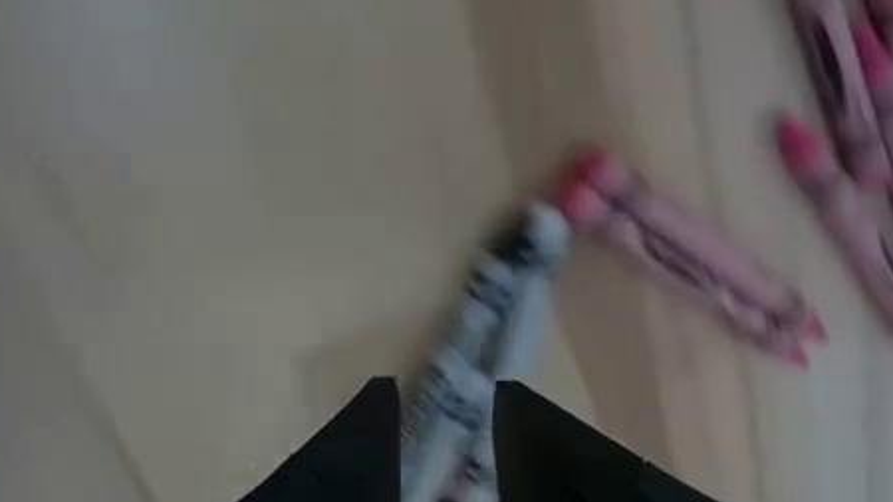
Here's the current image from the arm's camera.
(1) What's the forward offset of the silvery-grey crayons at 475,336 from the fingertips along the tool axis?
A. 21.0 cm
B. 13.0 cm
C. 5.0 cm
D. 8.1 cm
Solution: C
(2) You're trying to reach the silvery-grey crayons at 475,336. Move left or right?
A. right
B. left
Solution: A
